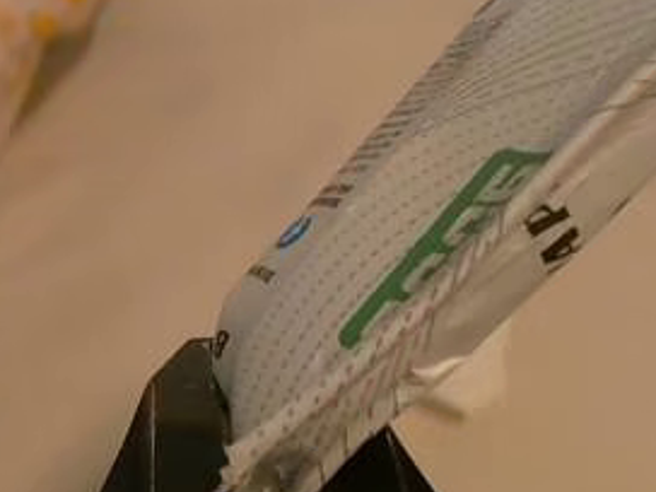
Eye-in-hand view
Operator: I want to know how far the surface at (88, 100) is from the camera. In millimeters, please. A rough figure will do.
Robot: 398 millimetres.
Operator: From the camera, how far is the surface at (529, 235)? In millimeters, please. A rough figure will do.
Robot: 72 millimetres.
Operator: Measure how much further back the surface at (49, 396) is relative to the surface at (565, 167). In millimeters, please. A rough figure will do.
Robot: 215 millimetres.
Operator: Need depth of the surface at (642, 435) from the camera. In millimeters, please. A rough figure will do.
Robot: 332 millimetres.
Operator: In the actual world, the surface at (522, 225) is how far from the surface at (565, 167)? In millimeters, please. A rough figure will do.
Robot: 5 millimetres.
Operator: Guess how far the surface at (522, 225) is from the lens. In millimeters, please. A rough figure will do.
Robot: 72 millimetres.
Operator: Is the surface at (413, 109) nearer than 50 millimetres to the camera or not? True or false?
Robot: False.
